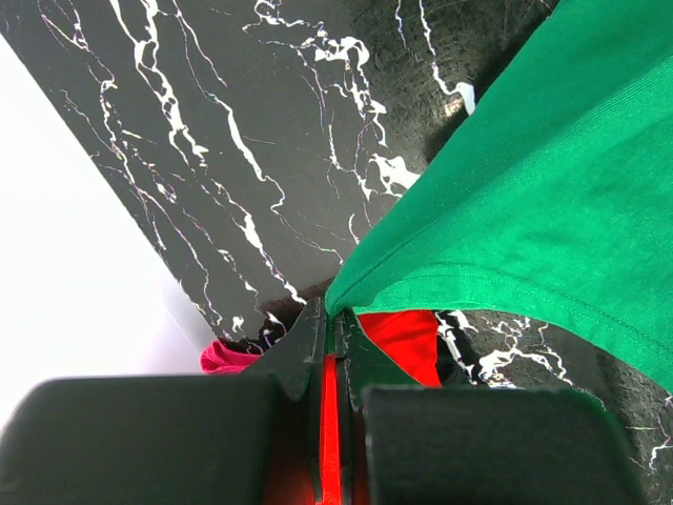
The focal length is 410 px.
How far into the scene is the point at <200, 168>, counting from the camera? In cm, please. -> Looks like 29.9 cm.
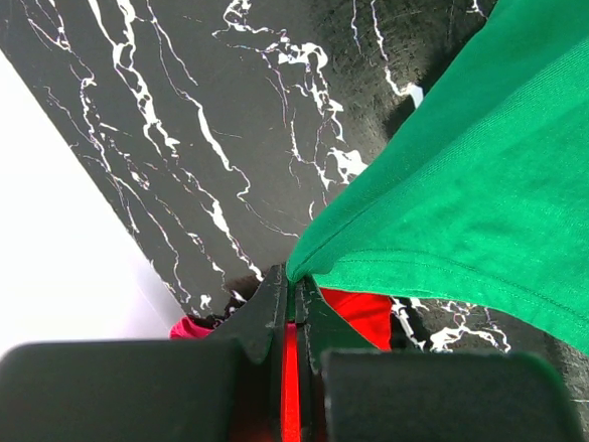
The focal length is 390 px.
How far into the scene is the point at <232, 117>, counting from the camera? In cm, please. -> Looks like 27.2 cm.
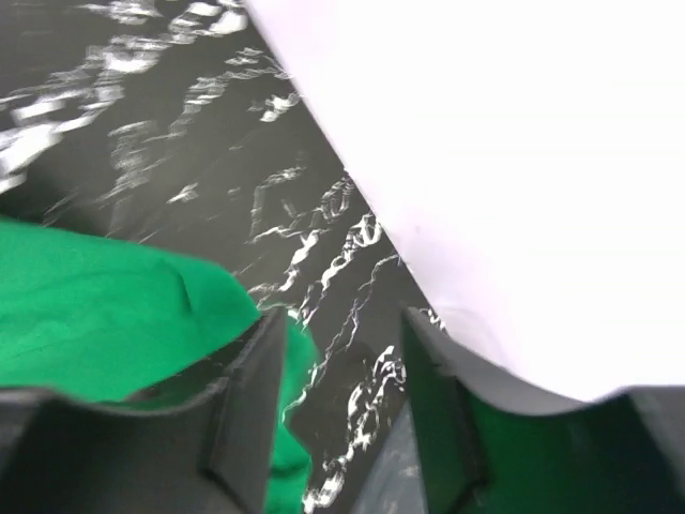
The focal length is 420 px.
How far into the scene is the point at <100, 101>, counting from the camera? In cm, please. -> Looks like 23.7 cm.
